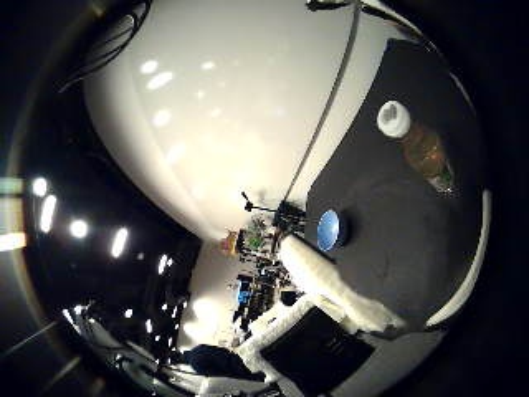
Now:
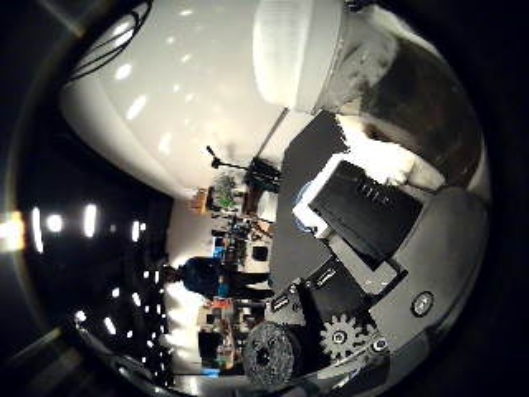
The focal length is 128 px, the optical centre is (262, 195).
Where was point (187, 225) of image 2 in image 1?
[214, 268]
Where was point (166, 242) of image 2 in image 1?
[190, 281]
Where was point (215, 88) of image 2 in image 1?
[249, 146]
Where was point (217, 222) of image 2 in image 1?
[245, 266]
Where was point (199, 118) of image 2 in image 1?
[236, 169]
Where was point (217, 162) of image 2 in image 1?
[250, 206]
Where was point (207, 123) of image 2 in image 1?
[242, 173]
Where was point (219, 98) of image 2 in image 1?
[252, 154]
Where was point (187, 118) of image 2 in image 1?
[226, 168]
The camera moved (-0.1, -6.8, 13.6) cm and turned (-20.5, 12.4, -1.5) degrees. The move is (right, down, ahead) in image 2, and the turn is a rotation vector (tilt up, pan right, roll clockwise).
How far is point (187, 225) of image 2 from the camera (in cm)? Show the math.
Match in image 1: (214, 268)
Lens distortion: too large to triangulate
Estimated depth: about 593.5 cm
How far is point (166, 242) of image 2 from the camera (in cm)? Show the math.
Match in image 1: (190, 281)
Lens distortion: too large to triangulate
Estimated depth: about 554.7 cm
